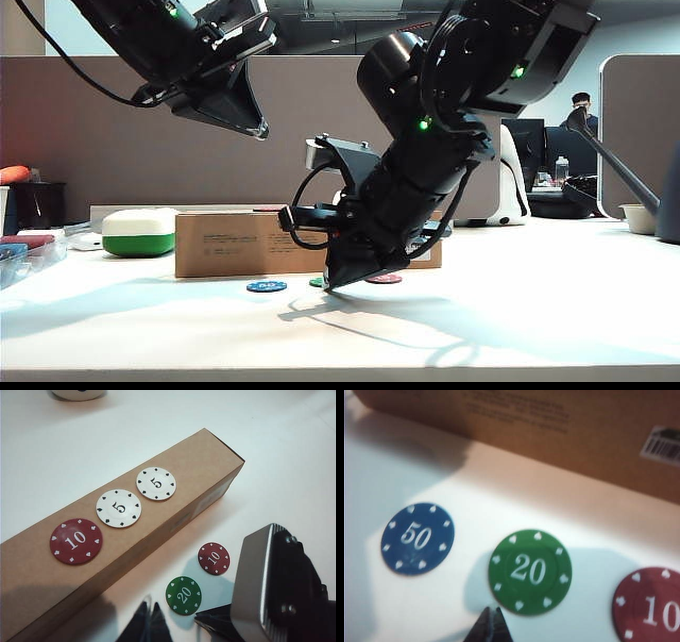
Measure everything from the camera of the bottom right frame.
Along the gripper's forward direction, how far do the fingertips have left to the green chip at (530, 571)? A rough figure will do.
2cm or so.
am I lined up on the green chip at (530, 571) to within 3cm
Yes.
